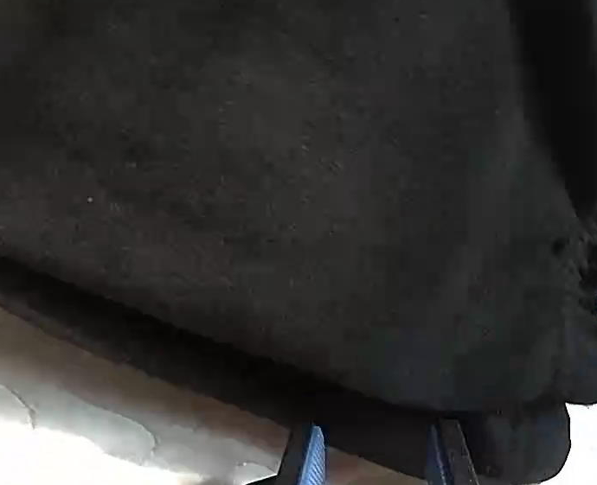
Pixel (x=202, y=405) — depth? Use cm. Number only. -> 13.6
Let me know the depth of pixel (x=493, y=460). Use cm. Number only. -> 13.7
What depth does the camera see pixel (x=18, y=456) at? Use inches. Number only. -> 4.4
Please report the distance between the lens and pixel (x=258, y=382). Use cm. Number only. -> 13.0
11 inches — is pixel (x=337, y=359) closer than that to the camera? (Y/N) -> Y
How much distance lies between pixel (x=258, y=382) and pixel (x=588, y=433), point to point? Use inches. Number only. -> 7.5
